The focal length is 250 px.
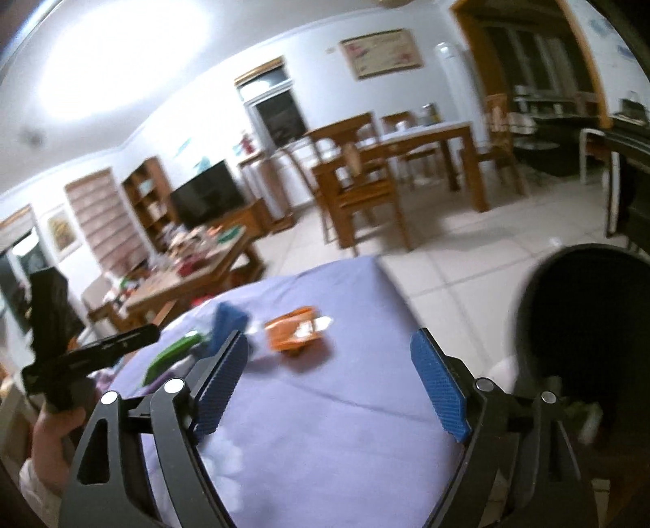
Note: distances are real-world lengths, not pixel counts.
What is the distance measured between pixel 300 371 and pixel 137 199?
14.304 feet

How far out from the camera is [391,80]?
8.369 feet

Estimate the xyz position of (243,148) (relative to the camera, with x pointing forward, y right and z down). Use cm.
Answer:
(288.6, -107.2, -161.2)

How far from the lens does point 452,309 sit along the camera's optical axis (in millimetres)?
1133

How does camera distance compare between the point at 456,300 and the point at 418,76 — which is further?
the point at 418,76

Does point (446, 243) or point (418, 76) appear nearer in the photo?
point (446, 243)

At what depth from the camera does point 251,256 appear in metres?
2.315

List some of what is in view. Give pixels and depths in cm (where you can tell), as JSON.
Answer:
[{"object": "black trash bin", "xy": [589, 325]}, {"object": "orange wrapper", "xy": [295, 327], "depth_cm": 28.3}, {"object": "low wooden coffee table", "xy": [191, 272], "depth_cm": 174.8}, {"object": "cloth", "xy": [325, 427], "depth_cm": 17.5}]

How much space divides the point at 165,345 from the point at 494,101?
284.9cm

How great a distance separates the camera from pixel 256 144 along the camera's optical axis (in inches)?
116.97

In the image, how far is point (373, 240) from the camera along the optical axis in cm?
205.2

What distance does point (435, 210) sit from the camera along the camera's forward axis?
2.115 metres

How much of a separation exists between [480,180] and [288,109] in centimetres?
264.1

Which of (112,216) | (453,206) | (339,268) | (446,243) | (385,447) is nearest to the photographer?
(385,447)

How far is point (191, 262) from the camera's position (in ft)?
5.796

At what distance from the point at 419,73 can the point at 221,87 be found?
276.0 cm

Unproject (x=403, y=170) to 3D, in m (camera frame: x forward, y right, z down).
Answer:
(2.972, 1.000, -1.304)

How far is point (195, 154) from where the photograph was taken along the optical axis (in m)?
3.176
